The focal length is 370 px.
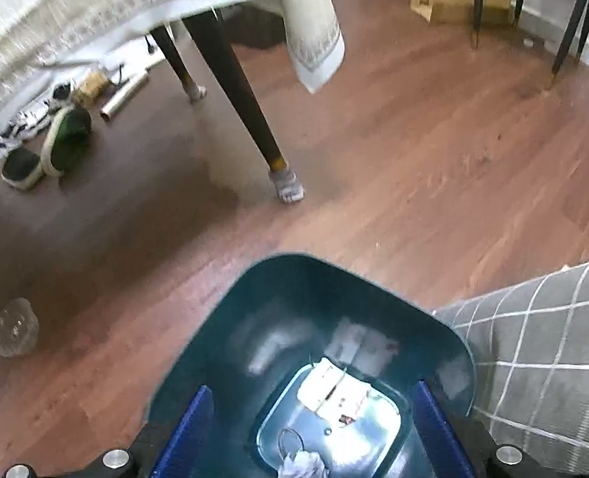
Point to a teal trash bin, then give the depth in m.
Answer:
(312, 316), 0.443 m

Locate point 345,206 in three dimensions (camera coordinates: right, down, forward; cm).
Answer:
(9.9, -6.5, 70.8)

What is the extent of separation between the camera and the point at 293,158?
0.804m

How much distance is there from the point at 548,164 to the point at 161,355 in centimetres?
93.7

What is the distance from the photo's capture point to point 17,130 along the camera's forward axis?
1.115m

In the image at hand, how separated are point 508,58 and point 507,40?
184mm

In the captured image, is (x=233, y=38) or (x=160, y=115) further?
(x=233, y=38)

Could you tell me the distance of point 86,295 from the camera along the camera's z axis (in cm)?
68.5

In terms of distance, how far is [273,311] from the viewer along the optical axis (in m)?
0.401

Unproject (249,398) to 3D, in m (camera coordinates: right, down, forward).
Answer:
(-0.065, 0.222, 0.475)

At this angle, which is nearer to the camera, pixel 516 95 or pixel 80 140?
pixel 516 95

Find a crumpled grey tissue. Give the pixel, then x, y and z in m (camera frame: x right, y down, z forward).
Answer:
(304,472), at (0.010, 0.284, 0.381)

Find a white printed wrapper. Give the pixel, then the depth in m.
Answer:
(333,393), 0.491 m

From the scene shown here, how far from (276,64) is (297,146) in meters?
0.436

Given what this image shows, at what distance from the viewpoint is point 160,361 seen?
584mm

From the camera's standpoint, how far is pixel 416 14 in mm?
1246

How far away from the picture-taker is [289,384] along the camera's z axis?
51.3cm

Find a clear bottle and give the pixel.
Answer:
[15,327]

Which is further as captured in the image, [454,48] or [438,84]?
[454,48]

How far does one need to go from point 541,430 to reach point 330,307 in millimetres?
287

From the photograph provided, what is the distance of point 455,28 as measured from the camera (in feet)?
3.778
